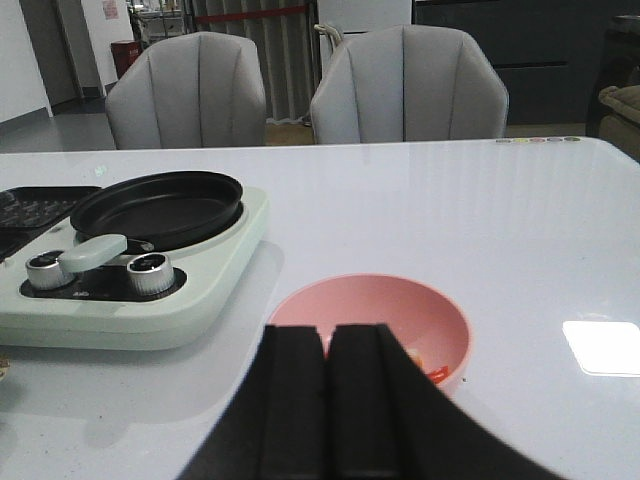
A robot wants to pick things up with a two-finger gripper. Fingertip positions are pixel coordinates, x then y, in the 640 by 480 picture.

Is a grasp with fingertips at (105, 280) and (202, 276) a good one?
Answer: Yes

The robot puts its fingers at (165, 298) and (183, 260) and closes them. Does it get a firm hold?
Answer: No

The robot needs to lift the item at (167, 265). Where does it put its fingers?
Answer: [[114, 289], [187, 271]]

